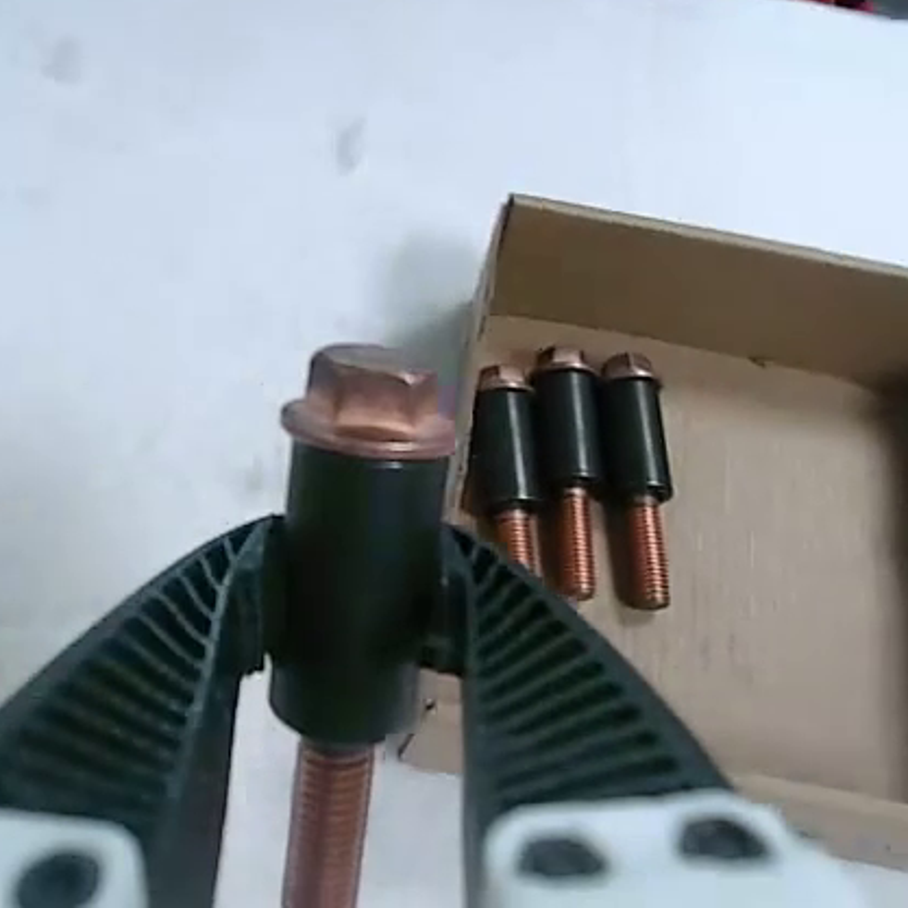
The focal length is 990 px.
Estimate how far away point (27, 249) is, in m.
0.32
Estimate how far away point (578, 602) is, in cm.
27.1
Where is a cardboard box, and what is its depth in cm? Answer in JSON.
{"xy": [859, 641], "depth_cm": 27.0}
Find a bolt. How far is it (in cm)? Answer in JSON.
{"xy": [632, 416], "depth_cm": 28.4}
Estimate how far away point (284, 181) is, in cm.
34.3
